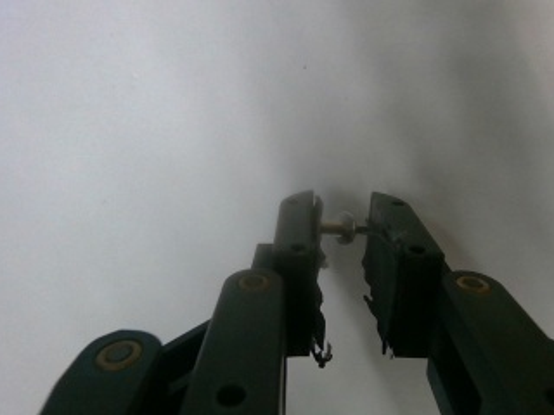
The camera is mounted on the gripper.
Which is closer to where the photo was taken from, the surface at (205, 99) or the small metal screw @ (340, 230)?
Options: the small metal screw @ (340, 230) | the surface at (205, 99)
the small metal screw @ (340, 230)

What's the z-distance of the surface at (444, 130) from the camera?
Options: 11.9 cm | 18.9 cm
11.9 cm

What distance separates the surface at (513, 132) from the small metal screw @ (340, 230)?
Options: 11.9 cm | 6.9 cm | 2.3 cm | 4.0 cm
6.9 cm

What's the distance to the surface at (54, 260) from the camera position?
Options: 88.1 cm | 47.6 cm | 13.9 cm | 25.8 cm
13.9 cm

